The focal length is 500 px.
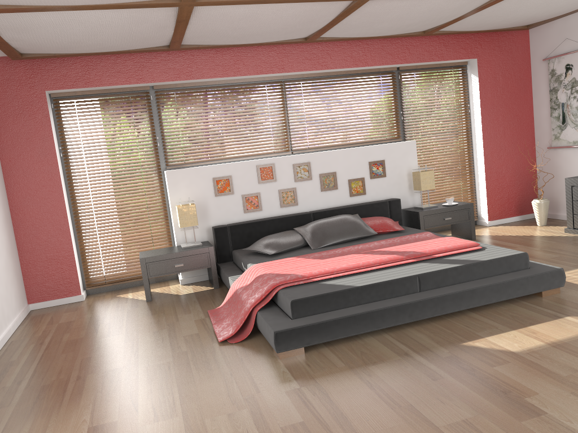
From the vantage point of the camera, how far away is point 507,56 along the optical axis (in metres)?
6.27

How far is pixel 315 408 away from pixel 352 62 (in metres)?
4.26

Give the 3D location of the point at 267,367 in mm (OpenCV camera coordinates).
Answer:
(-129, 896, 2970)

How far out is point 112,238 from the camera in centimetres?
529

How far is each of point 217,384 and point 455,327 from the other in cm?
155

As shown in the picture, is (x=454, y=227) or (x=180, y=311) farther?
(x=454, y=227)

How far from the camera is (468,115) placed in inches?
252

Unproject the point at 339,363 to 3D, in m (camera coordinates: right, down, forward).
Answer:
(0.29, 0.85, 2.91)

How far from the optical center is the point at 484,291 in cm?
341

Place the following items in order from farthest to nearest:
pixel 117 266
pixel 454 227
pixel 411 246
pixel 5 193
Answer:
pixel 454 227
pixel 117 266
pixel 5 193
pixel 411 246

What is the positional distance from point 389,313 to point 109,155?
3.44 meters

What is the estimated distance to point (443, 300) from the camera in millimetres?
3324

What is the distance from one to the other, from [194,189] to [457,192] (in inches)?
134

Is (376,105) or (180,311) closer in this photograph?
(180,311)

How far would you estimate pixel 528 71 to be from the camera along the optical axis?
6380mm

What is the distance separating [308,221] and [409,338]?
244 cm

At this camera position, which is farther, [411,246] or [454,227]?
[454,227]

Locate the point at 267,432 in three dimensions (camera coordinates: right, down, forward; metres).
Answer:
(-0.10, 0.98, 2.27)

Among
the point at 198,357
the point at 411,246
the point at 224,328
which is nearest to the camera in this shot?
the point at 198,357

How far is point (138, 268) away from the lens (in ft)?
17.7

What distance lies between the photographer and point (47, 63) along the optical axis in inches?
189

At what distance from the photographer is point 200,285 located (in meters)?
5.16

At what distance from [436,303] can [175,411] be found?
1.77m
